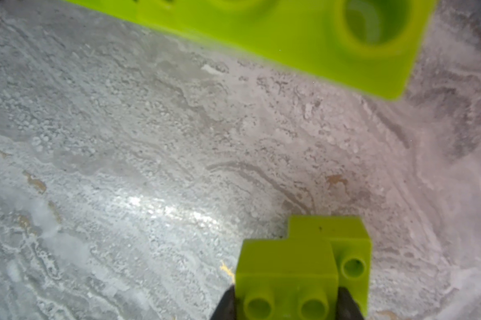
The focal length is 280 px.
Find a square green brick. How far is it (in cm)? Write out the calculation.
Location: (286, 274)
Endpoints: (236, 302), (336, 304)
Apparent span = √((336 - 236)² + (304 - 302)²) = 100 px
Actual span ≈ 3.0 cm
Distance from the camera = focal length × actual span / apparent span = 280 × 3.0 / 100 = 8.4 cm
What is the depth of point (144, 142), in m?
0.120
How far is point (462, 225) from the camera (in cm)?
12.2
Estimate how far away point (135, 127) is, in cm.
11.9
